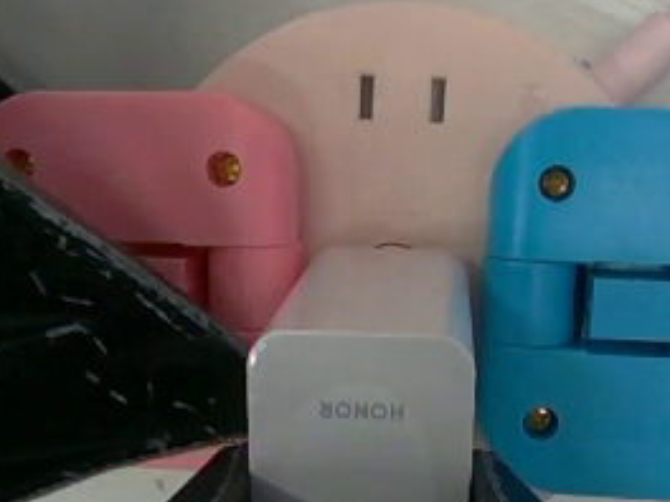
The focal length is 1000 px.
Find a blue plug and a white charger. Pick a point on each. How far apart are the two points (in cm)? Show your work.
Blue plug: at (663, 242), depth ≈ 15.9 cm
White charger: at (364, 361), depth ≈ 12.4 cm
Offset in the image plane ≈ 5.1 cm
Depth offset = 15.9 − 12.4 = 3.5 cm
Straight-line distance = √(offset in the image plane² + depth offset²) = √(5.1² + 3.5²) = 6.2 cm
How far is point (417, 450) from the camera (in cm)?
12.6
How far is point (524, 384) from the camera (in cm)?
16.6
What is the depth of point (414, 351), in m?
0.123
